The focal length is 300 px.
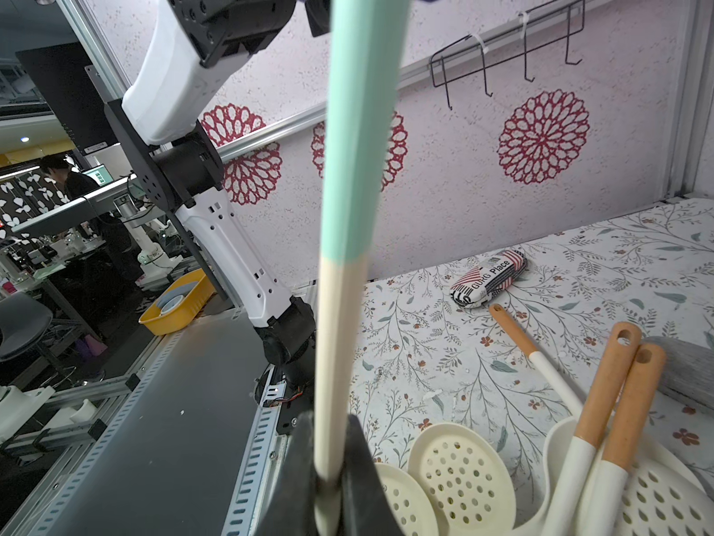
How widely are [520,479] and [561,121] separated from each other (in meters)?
0.612

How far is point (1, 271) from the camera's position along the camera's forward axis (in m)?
2.067

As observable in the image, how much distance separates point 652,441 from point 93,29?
1.019m

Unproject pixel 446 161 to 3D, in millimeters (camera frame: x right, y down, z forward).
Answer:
(190, -218, 672)

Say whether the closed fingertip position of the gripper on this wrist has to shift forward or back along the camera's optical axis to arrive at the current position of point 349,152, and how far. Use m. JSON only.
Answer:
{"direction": "back", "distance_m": 0.057}

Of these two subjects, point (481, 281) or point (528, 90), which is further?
point (528, 90)

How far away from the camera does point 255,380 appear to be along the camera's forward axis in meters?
0.573

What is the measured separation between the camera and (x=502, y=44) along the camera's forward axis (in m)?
0.548

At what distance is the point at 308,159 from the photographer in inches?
26.20

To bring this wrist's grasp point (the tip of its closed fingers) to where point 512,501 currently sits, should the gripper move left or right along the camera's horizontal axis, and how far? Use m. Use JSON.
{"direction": "right", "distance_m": 0.152}

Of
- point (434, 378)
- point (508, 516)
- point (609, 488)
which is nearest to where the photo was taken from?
point (609, 488)

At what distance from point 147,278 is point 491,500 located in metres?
1.348

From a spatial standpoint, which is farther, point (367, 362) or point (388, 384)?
point (367, 362)

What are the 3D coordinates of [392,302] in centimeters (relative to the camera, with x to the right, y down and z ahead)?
(7.0, 6.7, 64.3)

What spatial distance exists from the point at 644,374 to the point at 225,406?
586 mm

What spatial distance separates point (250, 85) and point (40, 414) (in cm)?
90.1

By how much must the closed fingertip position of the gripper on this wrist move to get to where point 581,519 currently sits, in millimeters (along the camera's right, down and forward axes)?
(196, 148, 180)

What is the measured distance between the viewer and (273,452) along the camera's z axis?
43.7 cm

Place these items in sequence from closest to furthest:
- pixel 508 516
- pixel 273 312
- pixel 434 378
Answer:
1. pixel 508 516
2. pixel 273 312
3. pixel 434 378

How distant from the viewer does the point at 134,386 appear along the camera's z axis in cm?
68.1

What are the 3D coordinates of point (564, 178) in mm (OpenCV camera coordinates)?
(444, -180, 694)

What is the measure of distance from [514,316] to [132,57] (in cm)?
86.4

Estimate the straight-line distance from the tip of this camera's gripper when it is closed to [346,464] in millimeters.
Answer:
23

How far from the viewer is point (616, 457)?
28.3cm

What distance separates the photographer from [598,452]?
0.299m

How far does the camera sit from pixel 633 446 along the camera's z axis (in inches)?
11.19
